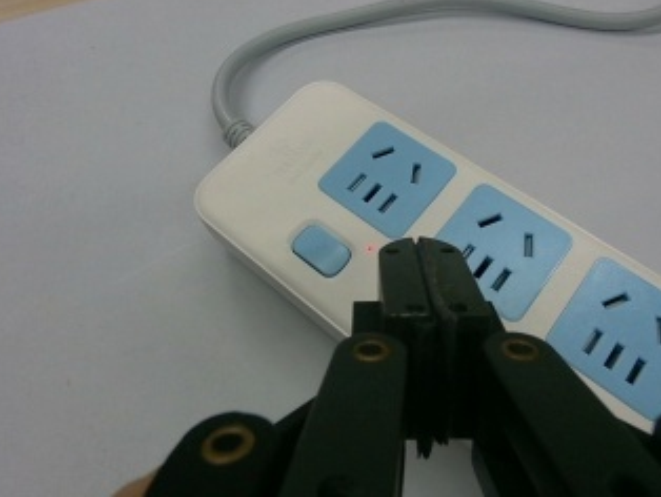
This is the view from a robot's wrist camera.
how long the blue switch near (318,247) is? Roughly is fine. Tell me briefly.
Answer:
The maximum extent of the blue switch near (318,247) is roughly 2 centimeters.
